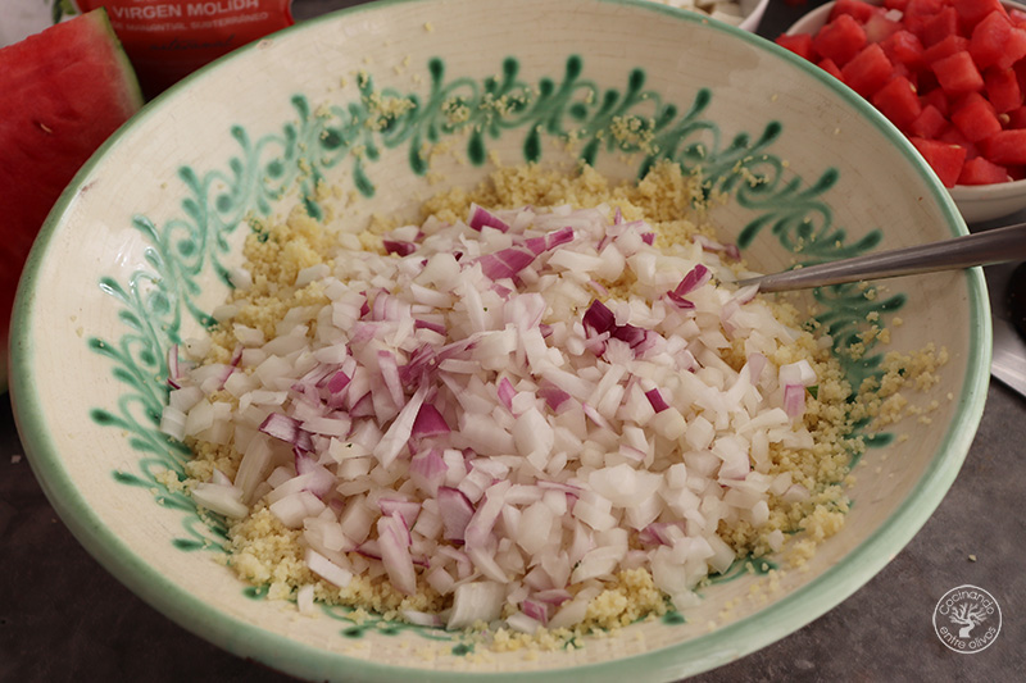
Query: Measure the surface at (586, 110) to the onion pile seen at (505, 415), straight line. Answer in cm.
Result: approx 15.4 centimetres
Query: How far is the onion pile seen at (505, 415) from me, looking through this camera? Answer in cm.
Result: Somewhere near 36.9 centimetres.
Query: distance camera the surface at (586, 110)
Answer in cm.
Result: Close to 46.4 centimetres.
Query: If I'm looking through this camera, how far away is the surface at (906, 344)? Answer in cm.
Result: 37.9 centimetres or so.
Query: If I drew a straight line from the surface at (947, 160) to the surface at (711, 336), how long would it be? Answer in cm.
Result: That's roughly 14.7 centimetres.
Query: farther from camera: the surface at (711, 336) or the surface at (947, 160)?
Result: That's the surface at (947, 160).
